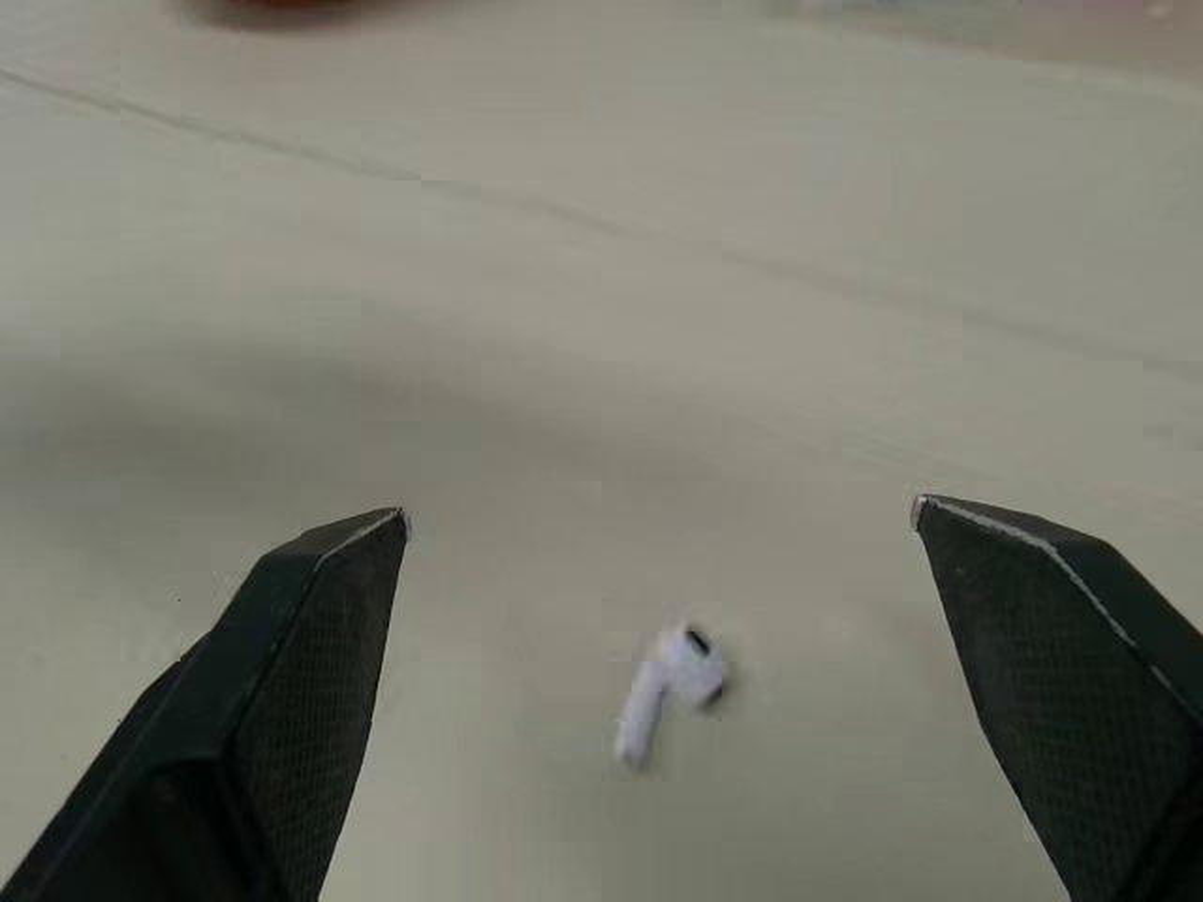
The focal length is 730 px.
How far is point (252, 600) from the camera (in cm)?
6.9
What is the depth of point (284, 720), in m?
0.063
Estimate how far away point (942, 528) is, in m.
0.097
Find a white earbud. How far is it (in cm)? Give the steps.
Pixel: (683, 666)
Endpoints: (619, 727), (713, 646)
Size in the image = √((713 − 619)² + (727 − 646)²) = 124 px
Real size ≈ 2.7 cm
Depth = focal length × real size ÷ size in the image = 730 × 2.7 ÷ 124 = 15.9 cm
